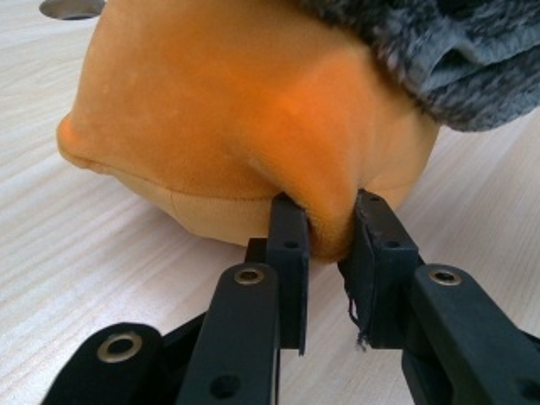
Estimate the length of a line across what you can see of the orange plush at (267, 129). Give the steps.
True size ~ 10.8 cm
Endpoints: (97, 30), (395, 203)
Apparent size = sqrt((395 - 97)**2 + (203 - 30)**2) = 345 px
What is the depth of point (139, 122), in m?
0.113
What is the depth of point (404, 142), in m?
0.104
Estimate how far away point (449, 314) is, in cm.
6.0
